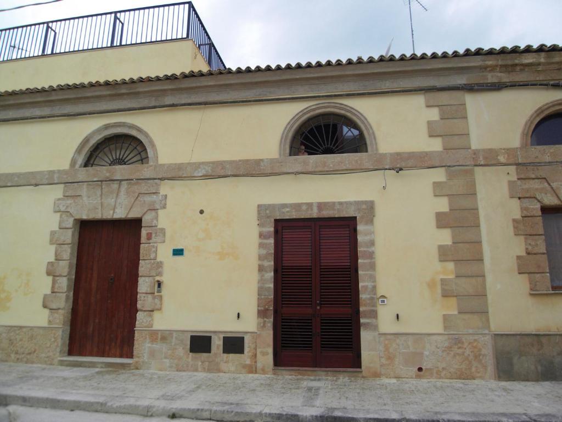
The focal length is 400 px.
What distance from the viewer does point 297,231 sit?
21.9 ft

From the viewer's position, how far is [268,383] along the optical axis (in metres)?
5.79

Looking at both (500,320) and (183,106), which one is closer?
(500,320)

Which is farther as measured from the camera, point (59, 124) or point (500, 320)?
point (59, 124)

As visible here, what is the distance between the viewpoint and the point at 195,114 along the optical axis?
7.38 meters

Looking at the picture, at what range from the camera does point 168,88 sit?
7.41 meters

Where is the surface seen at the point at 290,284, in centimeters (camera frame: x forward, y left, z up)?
(657, -16, -122)

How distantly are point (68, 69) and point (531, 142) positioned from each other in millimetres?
10349

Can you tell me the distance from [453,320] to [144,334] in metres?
5.01

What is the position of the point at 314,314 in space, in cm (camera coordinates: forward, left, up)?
(641, -54, -166)

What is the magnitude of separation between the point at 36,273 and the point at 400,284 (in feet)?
21.3

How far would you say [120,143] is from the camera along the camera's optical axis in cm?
775

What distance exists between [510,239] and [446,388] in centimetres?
249

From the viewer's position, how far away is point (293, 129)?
700cm

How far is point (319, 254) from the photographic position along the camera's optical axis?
656cm

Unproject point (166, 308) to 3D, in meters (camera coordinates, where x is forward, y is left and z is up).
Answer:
(6.77, 1.96, -1.67)

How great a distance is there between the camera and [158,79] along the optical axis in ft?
24.0

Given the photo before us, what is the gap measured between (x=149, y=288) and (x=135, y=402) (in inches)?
87.5

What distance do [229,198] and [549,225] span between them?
5.21 metres

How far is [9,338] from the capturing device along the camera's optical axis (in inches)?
281

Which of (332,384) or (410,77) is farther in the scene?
(410,77)
